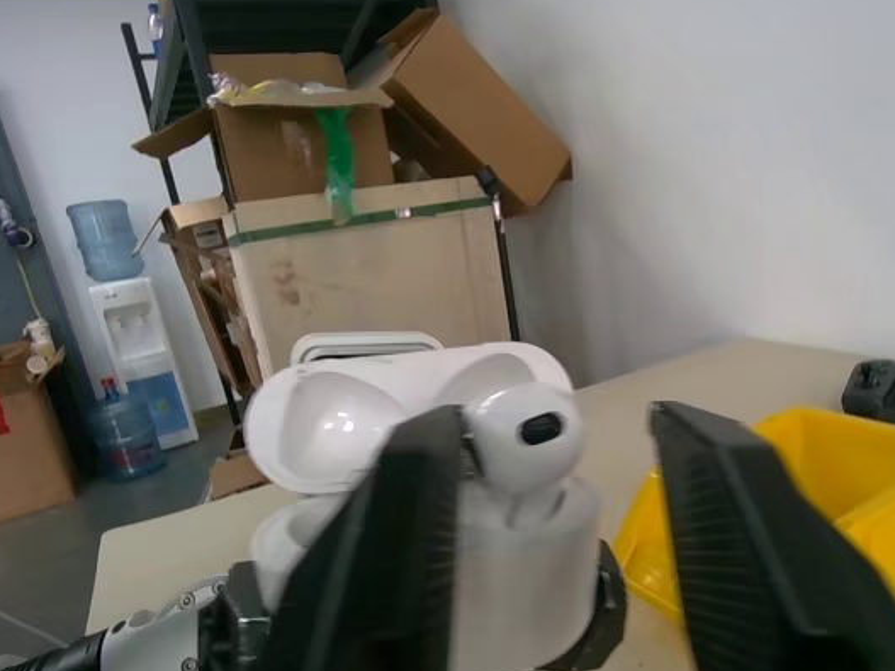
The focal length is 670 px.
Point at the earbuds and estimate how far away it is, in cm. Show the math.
Position in the image: (525, 434)
Edges: (479, 471), (583, 434)
Apparent size = sqrt((583 - 479)^2 + (471 - 434)^2) = 110 px
Real size: about 1.7 cm
Depth = focal length * real size / apparent size = 670 * 1.7 / 110 = 10.4 cm
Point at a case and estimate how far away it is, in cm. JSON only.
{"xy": [525, 580], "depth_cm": 11.2}
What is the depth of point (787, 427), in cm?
44.9
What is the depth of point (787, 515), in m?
0.07
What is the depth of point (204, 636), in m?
0.22
